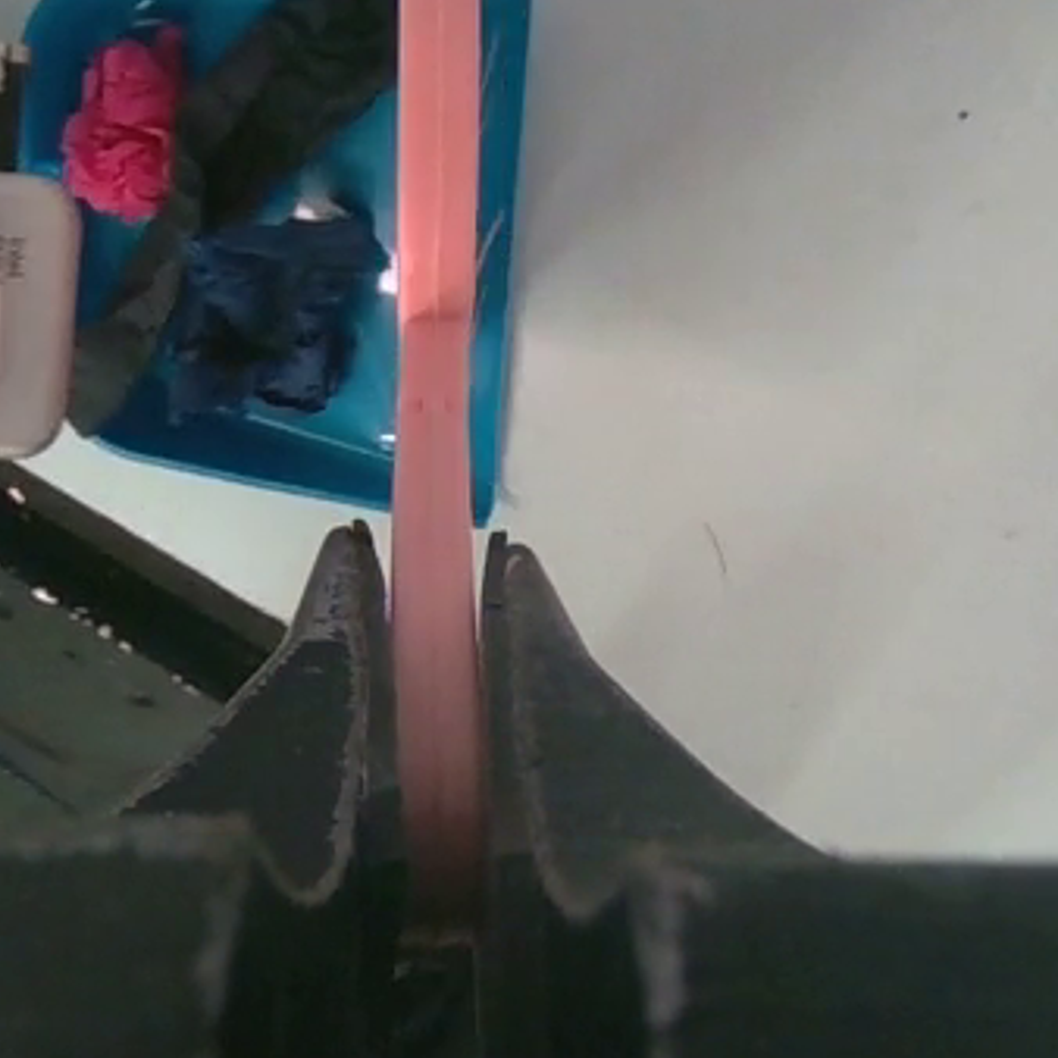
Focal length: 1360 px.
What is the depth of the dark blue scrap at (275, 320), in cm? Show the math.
Physical size ≈ 4.2 cm
Edge pixels: (270, 224), (281, 408)
Size in the image = √((281 − 270)² + (408 − 224)²) = 184 px
Depth = focal length × physical size ÷ size in the image = 1360 × 4.2 ÷ 184 = 31.0 cm
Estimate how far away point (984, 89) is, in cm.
26.6
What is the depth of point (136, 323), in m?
0.312
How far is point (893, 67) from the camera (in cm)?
26.9
